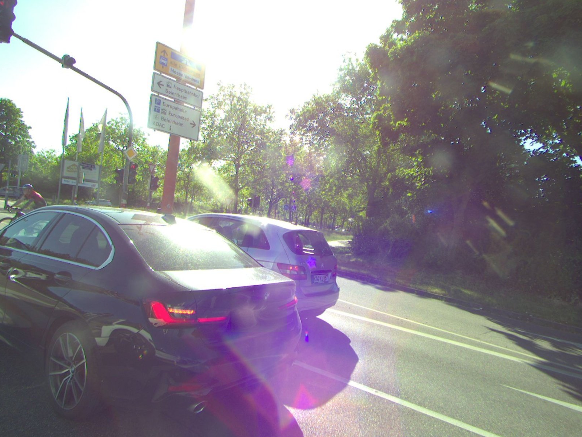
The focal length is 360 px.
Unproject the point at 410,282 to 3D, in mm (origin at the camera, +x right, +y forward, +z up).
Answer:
(4094, 12240, -2114)

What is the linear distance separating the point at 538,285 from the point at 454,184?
420cm

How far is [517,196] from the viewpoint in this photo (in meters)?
15.3

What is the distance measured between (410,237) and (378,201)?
17808mm

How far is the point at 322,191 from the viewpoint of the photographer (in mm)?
30312

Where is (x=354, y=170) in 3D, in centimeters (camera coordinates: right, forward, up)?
(528, 2998, 387)

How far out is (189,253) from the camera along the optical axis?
2916 mm

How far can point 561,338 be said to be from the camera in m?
7.54

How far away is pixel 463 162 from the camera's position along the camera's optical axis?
1164cm

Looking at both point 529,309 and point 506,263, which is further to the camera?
point 506,263

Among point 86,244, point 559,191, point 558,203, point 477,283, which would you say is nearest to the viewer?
point 86,244

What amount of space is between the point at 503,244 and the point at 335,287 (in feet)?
32.8

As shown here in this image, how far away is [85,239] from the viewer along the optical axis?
277 centimetres

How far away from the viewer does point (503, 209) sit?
15.9 meters

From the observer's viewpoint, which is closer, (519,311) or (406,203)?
(519,311)

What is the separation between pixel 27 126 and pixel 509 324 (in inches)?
2804

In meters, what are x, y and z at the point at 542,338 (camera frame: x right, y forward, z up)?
(5.14, 7.23, -2.36)

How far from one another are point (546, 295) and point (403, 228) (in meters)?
5.72

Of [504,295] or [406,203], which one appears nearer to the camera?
[504,295]

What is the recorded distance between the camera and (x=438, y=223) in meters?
16.8

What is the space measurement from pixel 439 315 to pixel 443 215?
8.93m

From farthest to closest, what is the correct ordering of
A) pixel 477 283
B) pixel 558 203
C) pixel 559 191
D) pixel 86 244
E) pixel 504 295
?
1. pixel 558 203
2. pixel 559 191
3. pixel 477 283
4. pixel 504 295
5. pixel 86 244

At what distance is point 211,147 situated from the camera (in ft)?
111
